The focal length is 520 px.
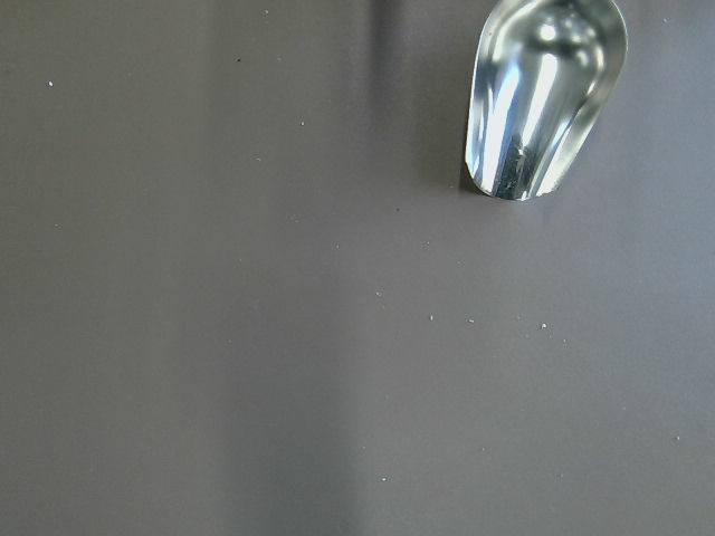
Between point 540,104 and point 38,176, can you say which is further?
point 38,176

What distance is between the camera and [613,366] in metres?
0.37

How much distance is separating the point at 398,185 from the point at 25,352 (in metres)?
0.31

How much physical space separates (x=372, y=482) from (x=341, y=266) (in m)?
0.16

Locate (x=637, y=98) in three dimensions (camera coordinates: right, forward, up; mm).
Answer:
(206, 381, 124)

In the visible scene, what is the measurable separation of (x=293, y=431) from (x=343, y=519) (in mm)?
72

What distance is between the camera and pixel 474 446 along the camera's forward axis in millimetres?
371

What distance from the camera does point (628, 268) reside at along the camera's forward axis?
0.37m

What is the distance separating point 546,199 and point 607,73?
0.305 ft

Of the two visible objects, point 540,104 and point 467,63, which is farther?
point 467,63

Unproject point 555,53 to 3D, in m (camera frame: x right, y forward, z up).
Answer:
(0.139, 0.363, 0.150)

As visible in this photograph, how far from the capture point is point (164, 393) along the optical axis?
383 mm

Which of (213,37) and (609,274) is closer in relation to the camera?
(609,274)

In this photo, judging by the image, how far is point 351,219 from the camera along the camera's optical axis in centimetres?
38.5

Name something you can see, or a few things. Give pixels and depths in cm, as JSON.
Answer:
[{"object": "metal scoop", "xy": [544, 95], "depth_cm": 36.3}]

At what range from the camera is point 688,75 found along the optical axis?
0.38 m

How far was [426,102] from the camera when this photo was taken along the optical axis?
1.273 feet

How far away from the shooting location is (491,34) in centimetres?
35.5
